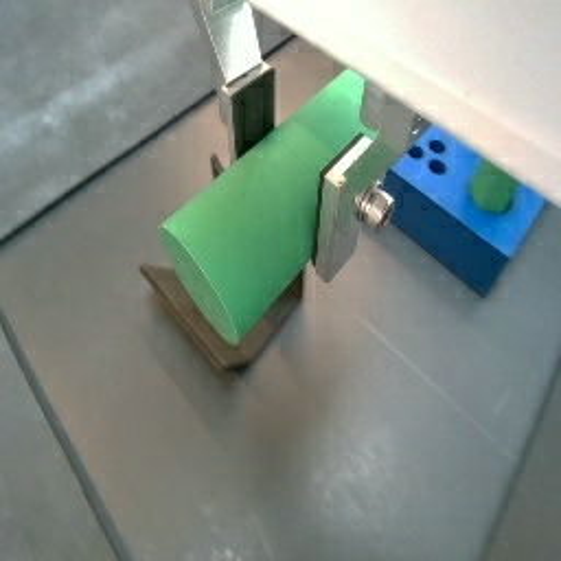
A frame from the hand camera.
Verify: point (450,163) has smaller depth from the camera than point (329,152). -> No.
Verify: point (264,323) has smaller depth from the camera than point (378,496). -> No.
Verify: point (307,318) has smaller depth from the camera than point (141,86). -> Yes.
distance from camera to point (307,369)? Reply in plain English. -> 31.6 centimeters or so.
how far point (307,369) from point (378,496)
Reply in plain English. -> 9.6 centimeters or so.
